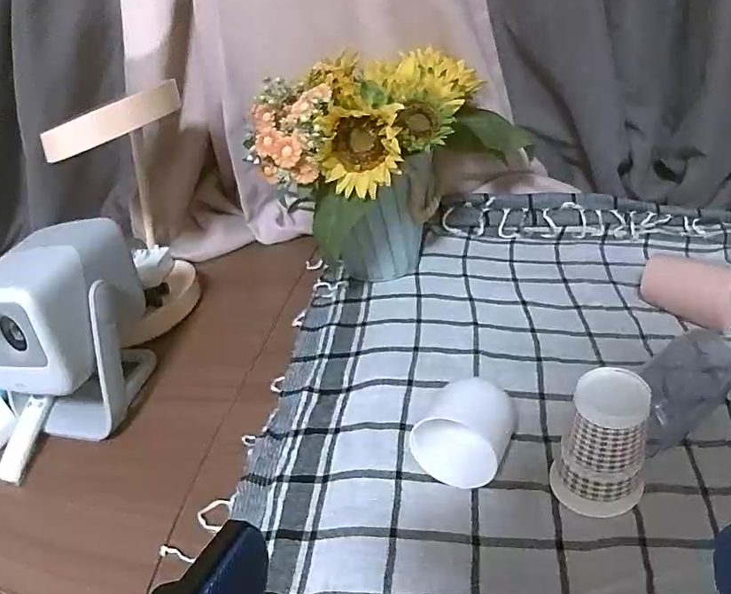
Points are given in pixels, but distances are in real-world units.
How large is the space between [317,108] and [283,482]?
13.37 inches

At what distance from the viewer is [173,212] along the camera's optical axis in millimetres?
824

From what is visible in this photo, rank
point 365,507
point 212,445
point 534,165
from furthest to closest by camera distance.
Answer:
point 534,165 > point 212,445 > point 365,507

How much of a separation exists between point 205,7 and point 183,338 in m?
0.43

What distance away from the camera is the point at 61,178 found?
0.79 meters

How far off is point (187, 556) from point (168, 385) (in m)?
0.23

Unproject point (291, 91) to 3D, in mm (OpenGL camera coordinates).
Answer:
(-84, 212, -538)

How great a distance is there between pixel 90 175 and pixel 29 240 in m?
0.38

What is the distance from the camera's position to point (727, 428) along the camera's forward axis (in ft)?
1.25

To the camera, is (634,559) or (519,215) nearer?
(634,559)

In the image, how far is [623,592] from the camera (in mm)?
283

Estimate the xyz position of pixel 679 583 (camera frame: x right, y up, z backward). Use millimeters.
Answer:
(200, -187, -277)

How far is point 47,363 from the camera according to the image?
436mm

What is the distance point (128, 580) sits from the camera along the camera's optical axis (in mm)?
359

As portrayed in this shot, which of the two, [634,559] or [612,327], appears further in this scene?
[612,327]

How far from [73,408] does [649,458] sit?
0.56m

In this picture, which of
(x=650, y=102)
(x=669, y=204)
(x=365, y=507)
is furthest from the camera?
(x=669, y=204)

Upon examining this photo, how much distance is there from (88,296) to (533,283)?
48.8 cm

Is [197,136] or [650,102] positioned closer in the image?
[650,102]

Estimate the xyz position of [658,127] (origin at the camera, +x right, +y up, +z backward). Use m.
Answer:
(0.379, 0.243, -0.634)

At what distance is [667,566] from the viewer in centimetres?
29.1

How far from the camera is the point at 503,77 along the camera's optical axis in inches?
28.17

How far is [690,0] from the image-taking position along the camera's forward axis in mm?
520
